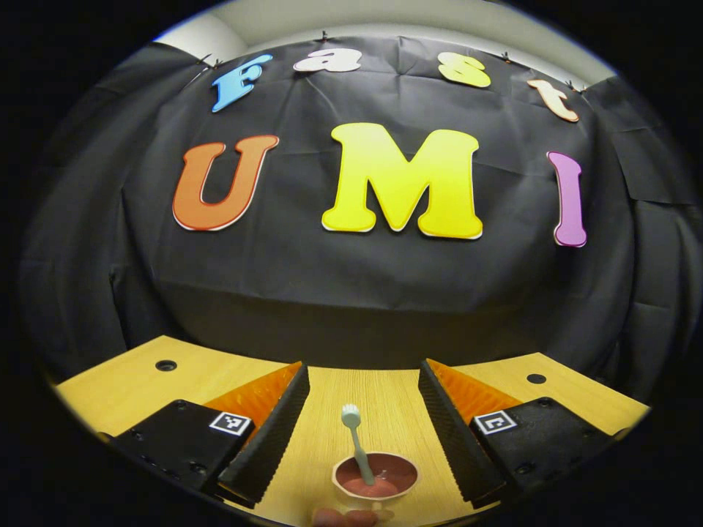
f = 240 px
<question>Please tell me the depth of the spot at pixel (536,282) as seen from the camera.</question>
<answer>approx. 41.8 centimeters</answer>
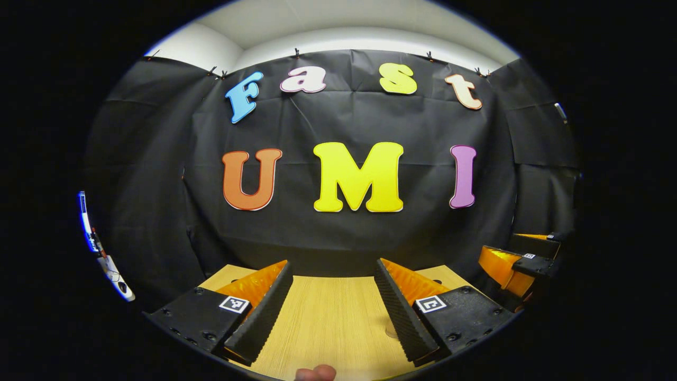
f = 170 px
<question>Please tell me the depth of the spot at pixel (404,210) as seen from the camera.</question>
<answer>approx. 42.3 centimeters</answer>
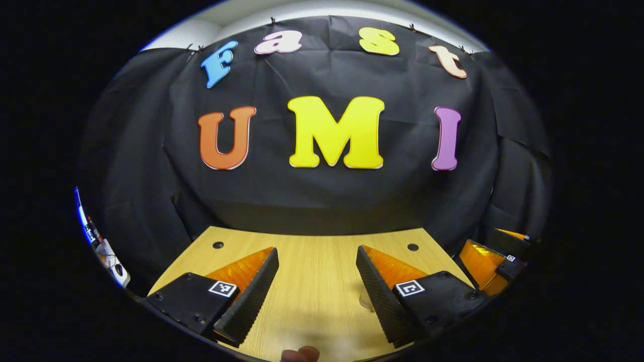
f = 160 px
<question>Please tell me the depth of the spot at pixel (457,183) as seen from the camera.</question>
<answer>approx. 41.2 centimeters</answer>
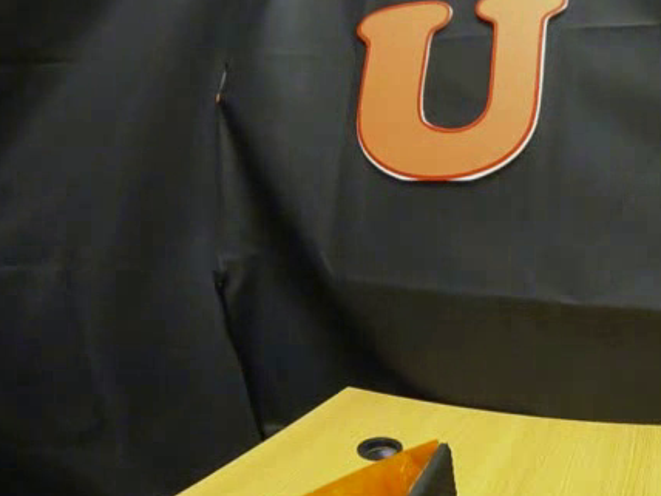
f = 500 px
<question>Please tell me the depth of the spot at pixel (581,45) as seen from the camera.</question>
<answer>approx. 45.1 centimeters</answer>
